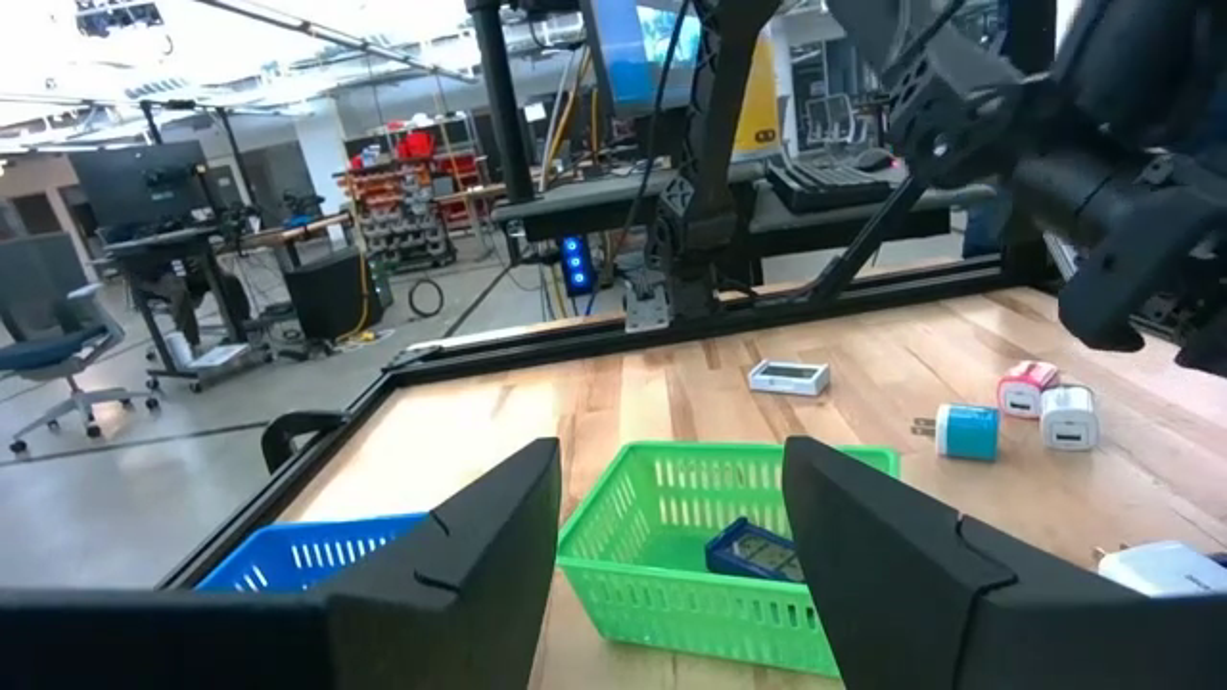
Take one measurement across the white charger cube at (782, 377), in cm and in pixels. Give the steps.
Physical size ~ 6.6 cm
Edges: (750, 375), (828, 381)
Apparent size = sqrt((828 - 750)**2 + (381 - 375)**2) = 78 px
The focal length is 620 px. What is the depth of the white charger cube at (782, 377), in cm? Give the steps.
Distance = focal length * physical size / apparent size = 620 * 6.6 / 78 = 52.5 cm
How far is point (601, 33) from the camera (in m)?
0.894
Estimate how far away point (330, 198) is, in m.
4.681
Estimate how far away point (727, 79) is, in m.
0.541
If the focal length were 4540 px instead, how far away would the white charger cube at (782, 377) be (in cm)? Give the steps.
Distance = focal length * physical size / apparent size = 4540 * 6.6 / 78 = 384.2 cm
